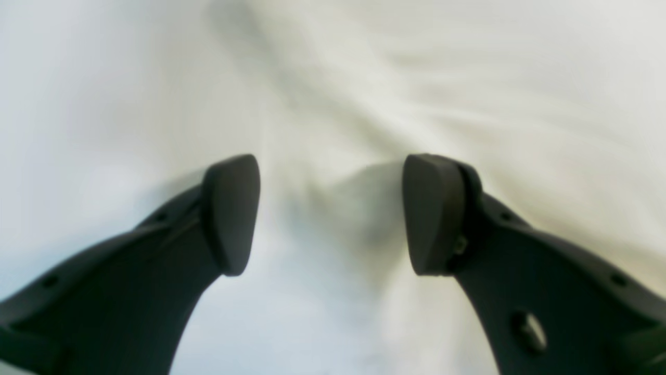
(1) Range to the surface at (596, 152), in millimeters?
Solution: Estimated at 126 mm.
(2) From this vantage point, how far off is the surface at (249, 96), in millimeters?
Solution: I'd say 127 mm.
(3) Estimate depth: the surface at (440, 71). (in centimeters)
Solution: That's 13 cm.
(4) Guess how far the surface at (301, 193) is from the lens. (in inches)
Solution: I'd estimate 5 in.
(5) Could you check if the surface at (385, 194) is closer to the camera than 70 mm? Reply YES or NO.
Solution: NO
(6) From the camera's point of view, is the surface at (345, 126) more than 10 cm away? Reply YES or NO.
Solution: YES
